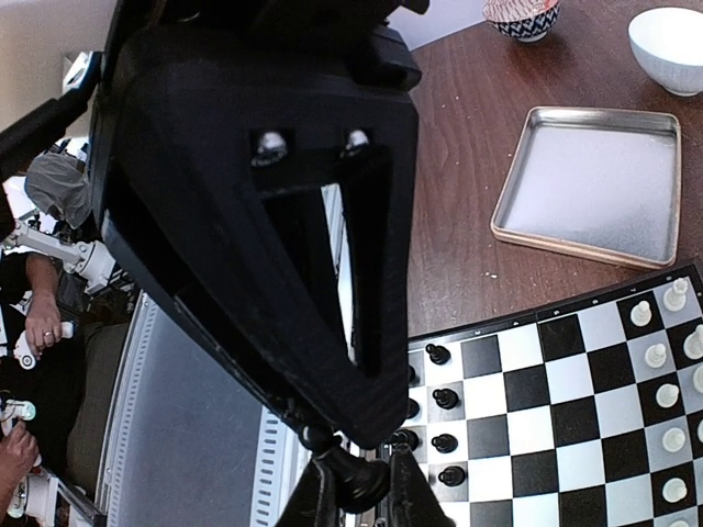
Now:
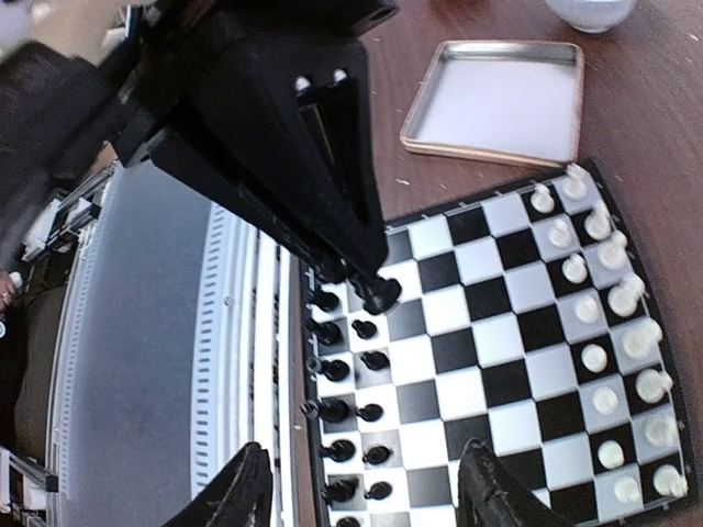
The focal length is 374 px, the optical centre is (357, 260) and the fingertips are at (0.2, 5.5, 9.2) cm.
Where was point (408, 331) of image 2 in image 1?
[488, 451]
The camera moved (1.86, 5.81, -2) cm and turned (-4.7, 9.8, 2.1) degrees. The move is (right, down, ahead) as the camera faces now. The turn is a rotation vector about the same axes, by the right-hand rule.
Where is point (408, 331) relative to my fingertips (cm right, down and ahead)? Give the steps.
In image 1: (488, 451)
Lens distortion: too large to triangulate
Estimated depth ≈ 27.5 cm
Right of the camera ≈ 3.9 cm
Down from the camera ≈ 5.3 cm
Offset = (right, down, depth) − fingertips = (3.9, 5.3, 27.5) − (0.2, 5.5, 9.2) = (3.7, -0.2, 18.3) cm
Between the fingers? no
